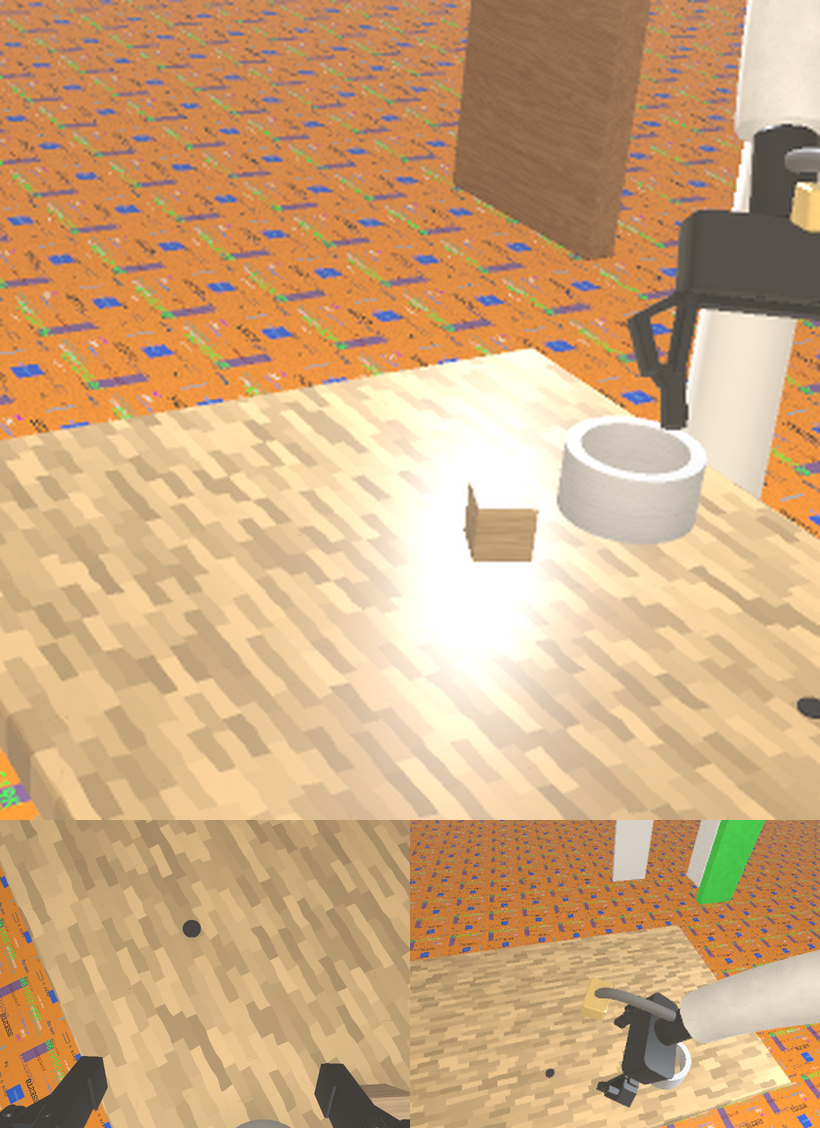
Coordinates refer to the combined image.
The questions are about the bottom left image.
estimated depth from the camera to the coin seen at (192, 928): 266 mm
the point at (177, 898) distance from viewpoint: 273 mm
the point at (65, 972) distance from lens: 258 mm
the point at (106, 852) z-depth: 281 mm
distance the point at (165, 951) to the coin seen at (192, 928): 36 mm
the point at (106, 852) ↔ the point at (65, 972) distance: 135 mm
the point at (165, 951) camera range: 263 mm
